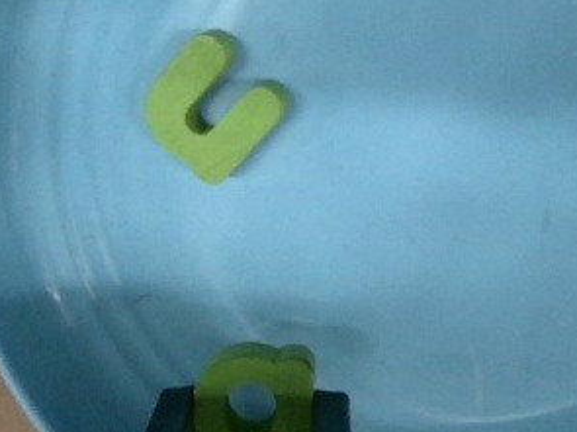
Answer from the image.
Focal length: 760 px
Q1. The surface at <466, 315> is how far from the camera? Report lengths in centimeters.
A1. 16.4 cm

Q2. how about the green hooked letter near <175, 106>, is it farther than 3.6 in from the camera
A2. yes

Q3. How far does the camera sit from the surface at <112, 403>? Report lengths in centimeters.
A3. 17.1 cm

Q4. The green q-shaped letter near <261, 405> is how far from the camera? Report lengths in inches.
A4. 6.0 in

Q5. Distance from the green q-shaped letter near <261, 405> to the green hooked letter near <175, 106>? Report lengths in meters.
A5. 0.061 m

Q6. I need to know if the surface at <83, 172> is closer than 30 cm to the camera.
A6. yes

